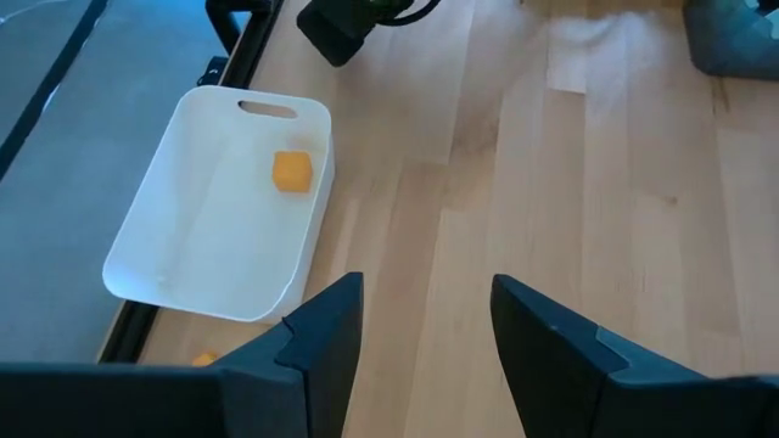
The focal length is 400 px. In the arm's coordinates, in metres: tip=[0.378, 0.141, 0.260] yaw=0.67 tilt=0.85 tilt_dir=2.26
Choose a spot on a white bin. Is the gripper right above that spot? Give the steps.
White bin: pixel (219, 208)
Going straight down, the gripper lands at: (413, 392)
Error right in the image ~ -0.196 m
Error up in the image ~ 0.172 m
Image right, in the arm's axes = (cos(yaw), sin(yaw)) = (cos(0.67), sin(0.67)) = (0.784, 0.621)
Image up, in the arm's axes = (-sin(yaw), cos(yaw)) = (-0.621, 0.784)
Move = error right * image right + error up * image up = -0.196 * (0.784, 0.621) + 0.172 * (-0.621, 0.784) = (-0.260, 0.013) m
New position = tip + move = (0.378, 0.141) + (-0.260, 0.013) = (0.118, 0.154) m
Length of the move = sqrt((-0.260)**2 + 0.013**2) = 0.260 m
Lined up (within 0.02 m)? 0.260 >= 0.02, so no
